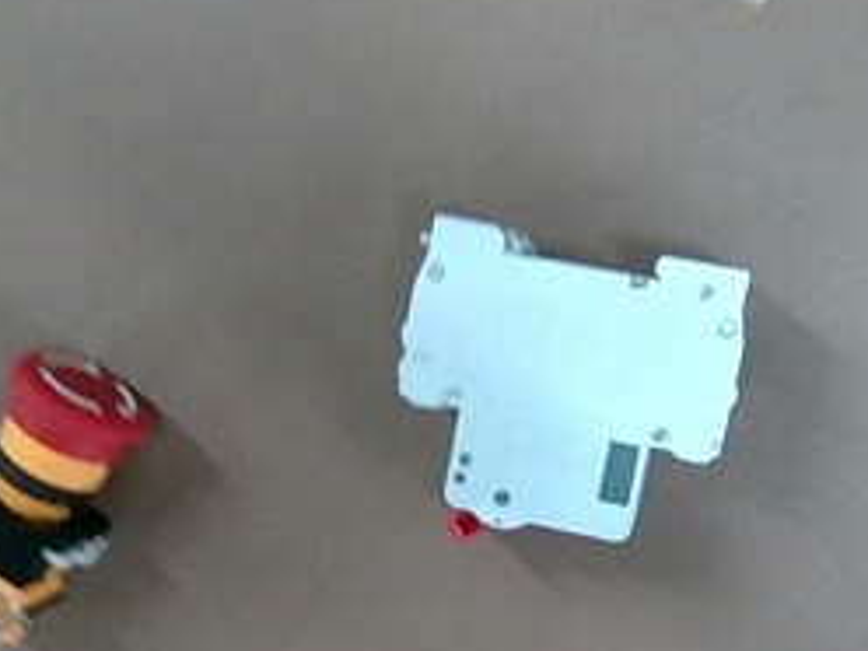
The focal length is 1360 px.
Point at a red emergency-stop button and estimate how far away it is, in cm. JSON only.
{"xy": [29, 502], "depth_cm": 35.4}
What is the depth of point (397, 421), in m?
0.357
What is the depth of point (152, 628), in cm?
38.0
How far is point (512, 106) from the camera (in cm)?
33.9
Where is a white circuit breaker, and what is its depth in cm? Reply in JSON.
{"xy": [568, 376], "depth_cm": 31.1}
